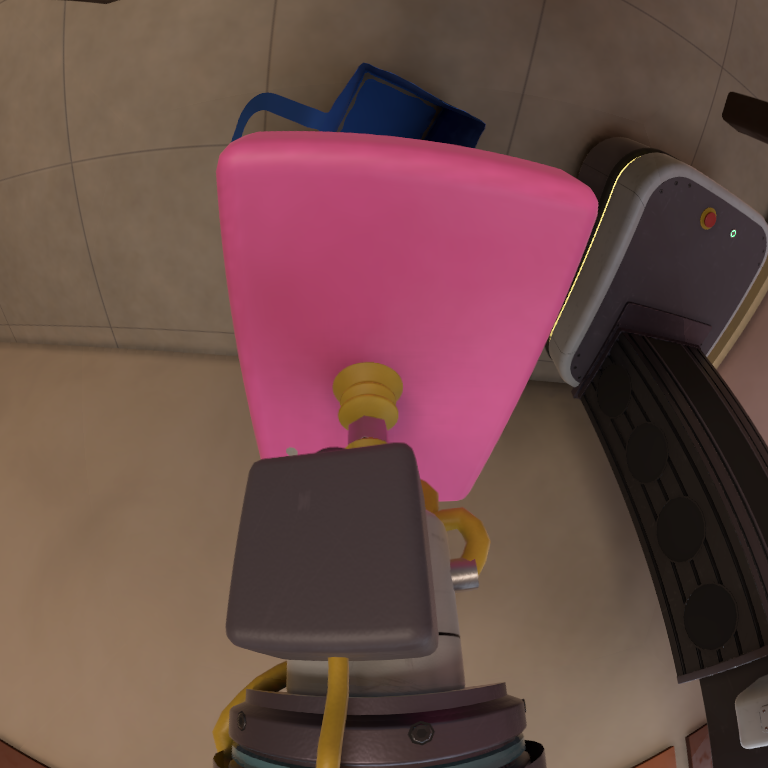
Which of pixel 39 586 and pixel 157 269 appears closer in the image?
pixel 39 586

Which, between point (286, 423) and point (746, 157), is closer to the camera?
point (286, 423)

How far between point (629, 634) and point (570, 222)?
35.86 inches

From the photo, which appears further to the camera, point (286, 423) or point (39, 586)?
point (39, 586)

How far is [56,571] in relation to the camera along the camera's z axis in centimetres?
51.3

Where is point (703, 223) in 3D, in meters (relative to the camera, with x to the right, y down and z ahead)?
(0.613, -0.308, 0.512)

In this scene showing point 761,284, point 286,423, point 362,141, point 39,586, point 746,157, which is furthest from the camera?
point 761,284

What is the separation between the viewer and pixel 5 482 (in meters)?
0.599

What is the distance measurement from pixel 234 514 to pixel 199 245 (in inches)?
24.06

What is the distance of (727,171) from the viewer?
0.623 meters

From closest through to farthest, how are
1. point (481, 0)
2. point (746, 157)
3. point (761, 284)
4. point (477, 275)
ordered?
point (477, 275)
point (481, 0)
point (746, 157)
point (761, 284)

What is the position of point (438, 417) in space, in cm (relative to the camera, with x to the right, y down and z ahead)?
(2.1, 1.3, 14.9)

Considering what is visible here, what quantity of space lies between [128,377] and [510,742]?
1.143 m

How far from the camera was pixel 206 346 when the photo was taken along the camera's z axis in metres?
1.007

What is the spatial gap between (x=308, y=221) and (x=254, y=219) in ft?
0.047

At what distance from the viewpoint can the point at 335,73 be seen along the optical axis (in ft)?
1.825

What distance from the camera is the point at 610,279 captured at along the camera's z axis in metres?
0.616

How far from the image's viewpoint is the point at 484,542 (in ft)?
0.285

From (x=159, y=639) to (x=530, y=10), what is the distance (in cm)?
135.3

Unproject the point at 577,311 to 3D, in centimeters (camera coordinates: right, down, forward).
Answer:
(39.1, -14.7, 70.1)

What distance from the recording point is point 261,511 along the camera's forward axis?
60mm

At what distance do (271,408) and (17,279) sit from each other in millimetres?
1290

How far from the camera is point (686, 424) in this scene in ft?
1.654
